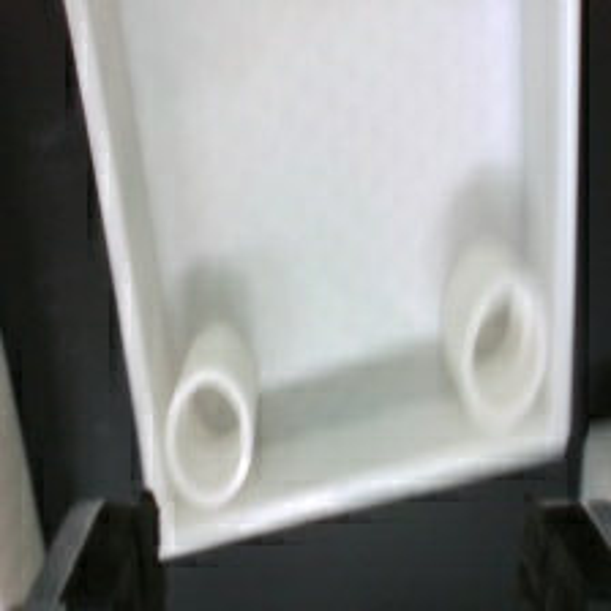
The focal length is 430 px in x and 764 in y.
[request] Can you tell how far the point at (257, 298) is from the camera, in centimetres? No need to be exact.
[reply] 18 cm
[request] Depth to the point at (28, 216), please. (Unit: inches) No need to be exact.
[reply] 7 in
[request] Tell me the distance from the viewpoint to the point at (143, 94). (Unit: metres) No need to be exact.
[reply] 0.17 m
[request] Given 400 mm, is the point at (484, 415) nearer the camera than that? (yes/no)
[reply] yes
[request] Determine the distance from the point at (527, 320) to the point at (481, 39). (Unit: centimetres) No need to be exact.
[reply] 7 cm
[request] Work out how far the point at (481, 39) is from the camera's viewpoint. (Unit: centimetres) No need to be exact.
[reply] 17 cm
